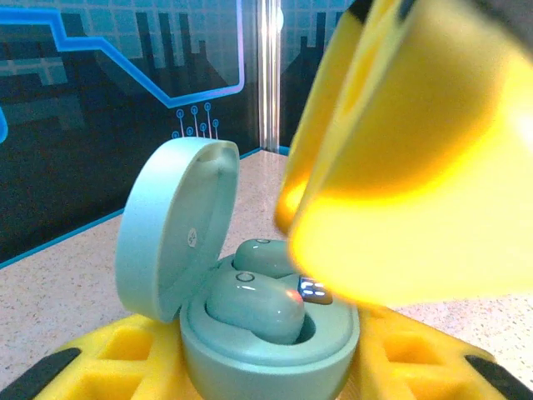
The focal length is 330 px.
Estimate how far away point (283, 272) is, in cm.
8.2
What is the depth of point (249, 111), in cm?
79.0
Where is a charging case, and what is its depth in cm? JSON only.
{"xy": [195, 204], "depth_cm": 8.0}
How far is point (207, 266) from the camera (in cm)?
8.7
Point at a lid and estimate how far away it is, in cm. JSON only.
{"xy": [165, 203], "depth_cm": 5.4}
